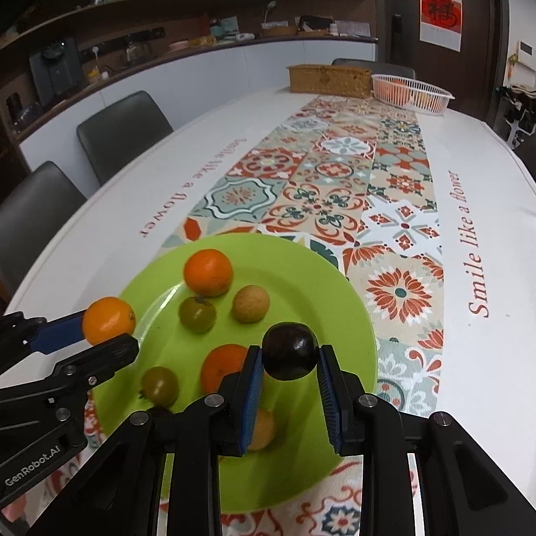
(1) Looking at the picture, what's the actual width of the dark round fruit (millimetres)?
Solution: 27
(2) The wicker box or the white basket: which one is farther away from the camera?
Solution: wicker box
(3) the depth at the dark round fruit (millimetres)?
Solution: 112
